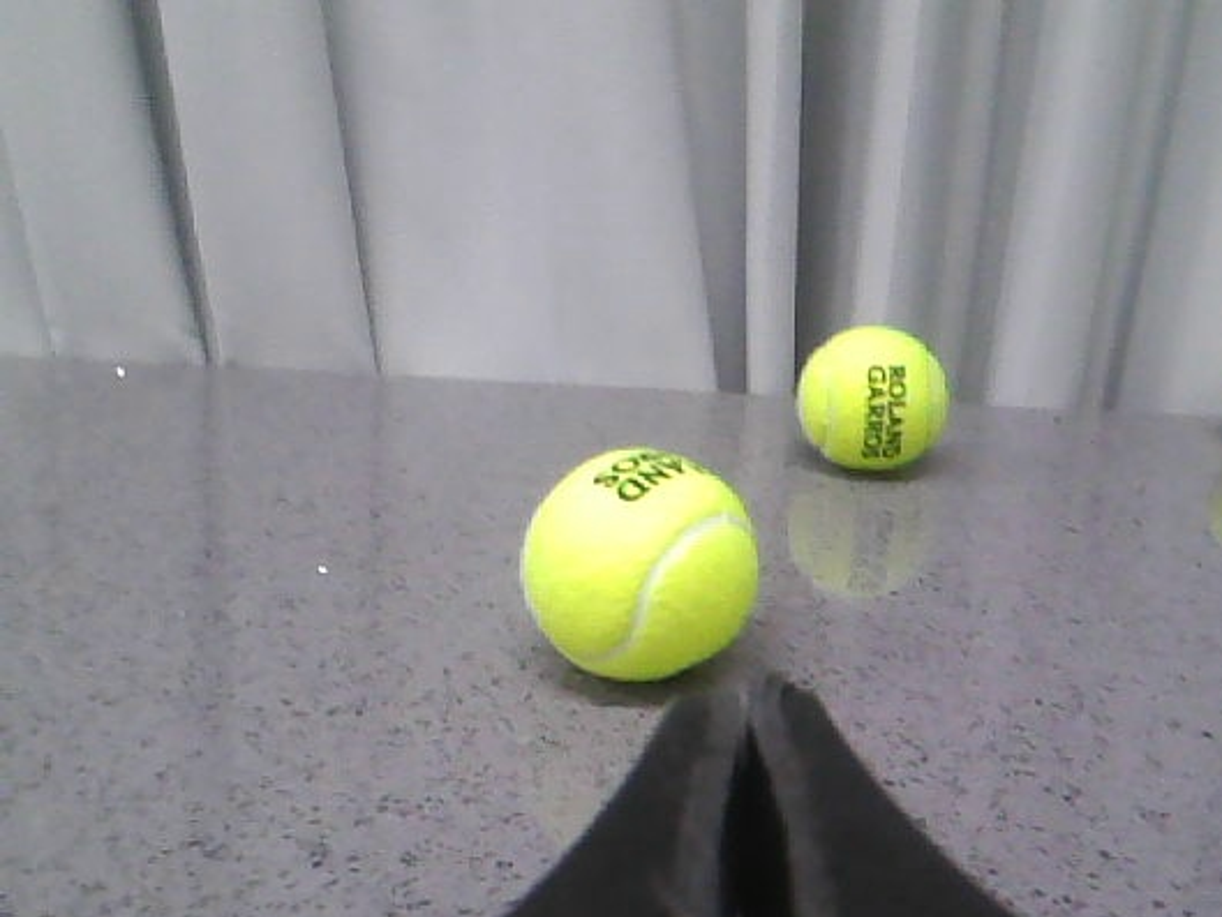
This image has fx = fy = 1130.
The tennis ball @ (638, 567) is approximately 6.6 centimeters in width.
